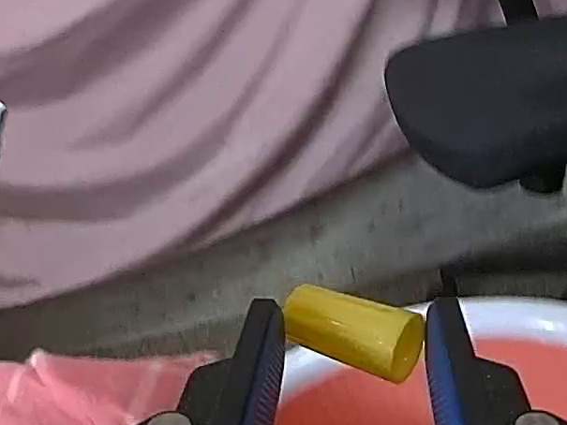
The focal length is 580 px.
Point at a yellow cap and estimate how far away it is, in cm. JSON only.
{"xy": [377, 338], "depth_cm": 11.5}
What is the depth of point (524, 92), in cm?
55.9
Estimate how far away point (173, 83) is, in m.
0.98
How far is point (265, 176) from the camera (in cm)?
104.0
